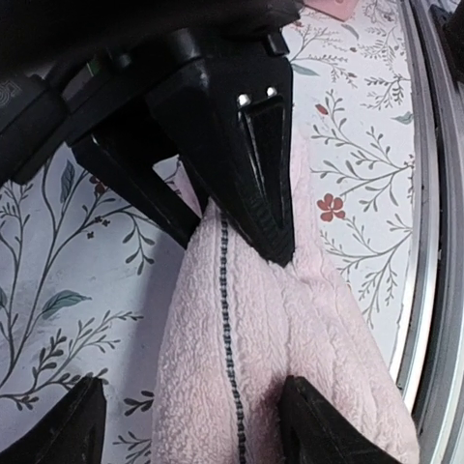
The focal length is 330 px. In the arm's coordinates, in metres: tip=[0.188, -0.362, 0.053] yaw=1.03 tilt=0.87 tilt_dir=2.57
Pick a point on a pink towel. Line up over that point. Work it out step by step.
Pink towel: pixel (251, 323)
Where the gripper would land: (193, 394)
Offset right in the picture ≈ 0.018 m
Offset up in the picture ≈ 0.022 m
Picture right, in the arm's axes = (cos(yaw), sin(yaw)) = (cos(1.03), sin(1.03)) = (0.515, 0.857)
Picture up, in the arm's axes = (-sin(yaw), cos(yaw)) = (-0.857, 0.515)
Move = offset right × picture right + offset up × picture up = 0.018 × (0.515, 0.857) + 0.022 × (-0.857, 0.515) = (-0.010, 0.027) m
Goal = tip + move = (0.188, -0.362) + (-0.010, 0.027) = (0.178, -0.335) m
Length of the move = √((-0.010)² + 0.027²) = 0.029 m
Lined up before the move (within 0.02 m)? 0.029 ≥ 0.02, so no
